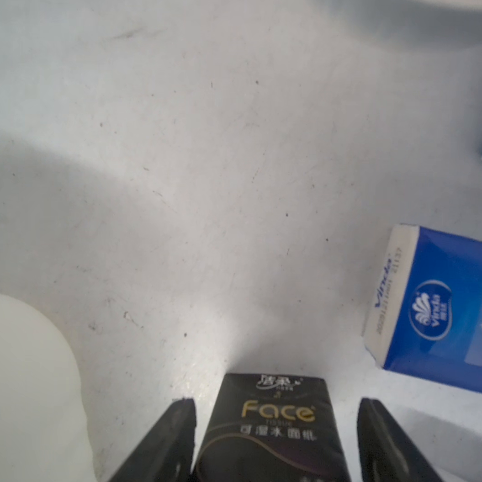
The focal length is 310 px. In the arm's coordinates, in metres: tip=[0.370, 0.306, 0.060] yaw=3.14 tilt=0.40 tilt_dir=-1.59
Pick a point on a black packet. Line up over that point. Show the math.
Black packet: pixel (271, 473)
Where the gripper would land: (279, 417)
Error right in the picture ≈ -0.002 m
Error up in the picture ≈ -0.002 m
Picture right, in the arm's axes = (cos(yaw), sin(yaw)) = (cos(3.14), sin(3.14)) = (-1.000, 0.002)
Picture up, in the arm's axes = (-sin(yaw), cos(yaw)) = (-0.002, -1.000)
Move = error right × picture right + error up × picture up = -0.002 × (-1.000, 0.002) + (-0.002) × (-0.002, -1.000) = (0.002, 0.002) m
New position = tip + move = (0.370, 0.306) + (0.002, 0.002) = (0.372, 0.308) m
Distance to move = √(0.002² + 0.002²) = 0.003 m
Already lined up (within 0.02 m)? 0.003 < 0.02, so yes
